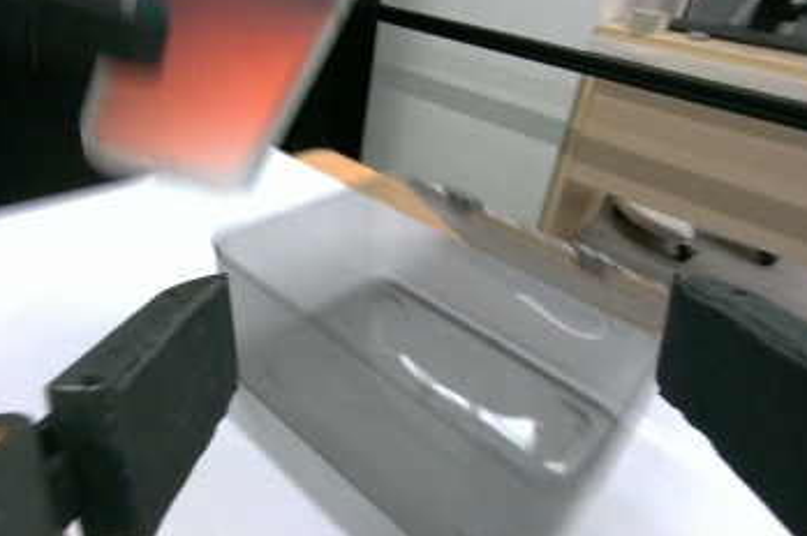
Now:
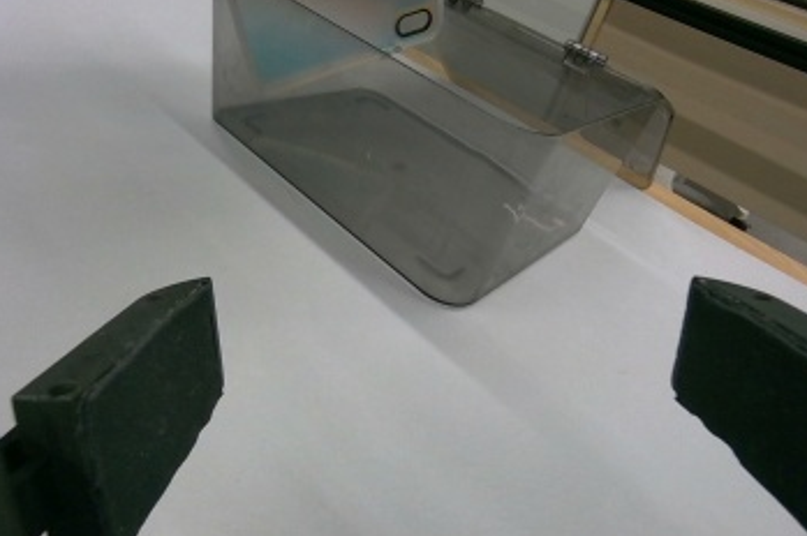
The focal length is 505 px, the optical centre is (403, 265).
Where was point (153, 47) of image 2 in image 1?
[166, 273]
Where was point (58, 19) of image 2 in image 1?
[75, 261]
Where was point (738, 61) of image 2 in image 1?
[735, 112]
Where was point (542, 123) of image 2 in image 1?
[561, 312]
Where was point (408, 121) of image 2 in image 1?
[433, 435]
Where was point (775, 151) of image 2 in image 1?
[791, 194]
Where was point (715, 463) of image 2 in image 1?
out of view
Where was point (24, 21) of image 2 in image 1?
[44, 274]
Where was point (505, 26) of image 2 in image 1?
[509, 223]
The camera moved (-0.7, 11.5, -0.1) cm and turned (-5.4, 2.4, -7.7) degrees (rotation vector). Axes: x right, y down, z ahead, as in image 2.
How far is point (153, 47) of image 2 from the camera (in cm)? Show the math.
In image 1: (166, 273)
Lens distortion: small
With the camera's turn undone = (166, 273) rotated by (5.4, -2.4, 7.7) degrees = (143, 191)
Disparity in y = 191 - 47 = 144 px
Pixels from centre = 191 - 265 = -74 px
Depth = (focal length * move down - pixels from centre * move ahead) / disparity = (505 * 11.5 - (-74) * (-0.1)) / 144 = (5807.5 - 7.4) / 144 = 5800.1 / 144 = 40.3 cm
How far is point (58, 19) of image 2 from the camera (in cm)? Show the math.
In image 1: (75, 261)
Lens distortion: small
With the camera's turn undone = (75, 261) rotated by (5.4, -2.4, 7.7) degrees = (48, 165)
Disparity in y = 165 - 19 = 146 px
Pixels from centre = 165 - 265 = -100 px
Depth = (focal length * move down - pixels from centre * move ahead) / disparity = (505 * 11.5 - (-100) * (-0.1)) / 146 = (5807.5 - 10) / 146 = 5797.5 / 146 = 39.7 cm
